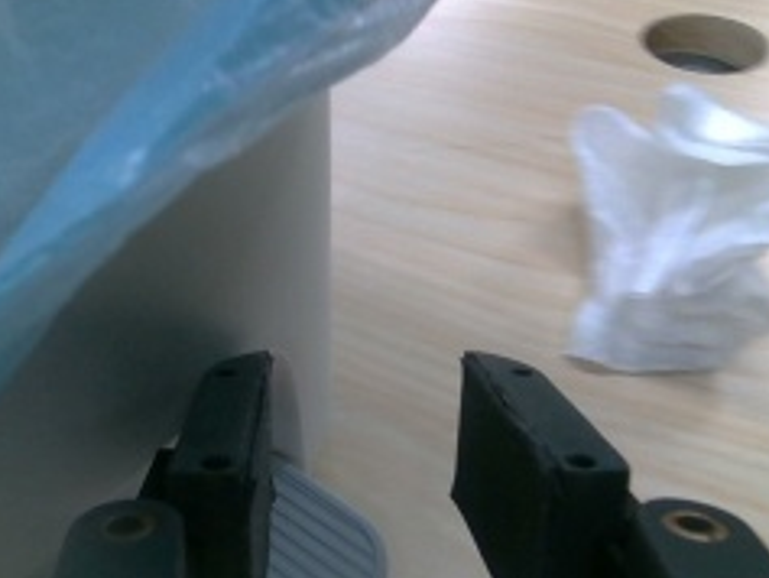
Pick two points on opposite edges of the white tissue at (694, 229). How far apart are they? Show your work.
Actual size ~ 7.7 cm
Edge pixels: (692, 369), (697, 90)
Apparent size = sqrt((697 - 692)**2 + (369 - 90)**2) = 279 px
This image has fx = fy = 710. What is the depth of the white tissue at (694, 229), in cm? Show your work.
Distance = focal length * actual size / apparent size = 710 * 7.7 / 279 = 19.6 cm
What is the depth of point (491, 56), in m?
0.30
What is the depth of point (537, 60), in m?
0.29
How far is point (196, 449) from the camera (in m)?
0.07
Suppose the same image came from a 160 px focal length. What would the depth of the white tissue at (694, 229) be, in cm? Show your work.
Distance = focal length * actual size / apparent size = 160 * 7.7 / 279 = 4.4 cm
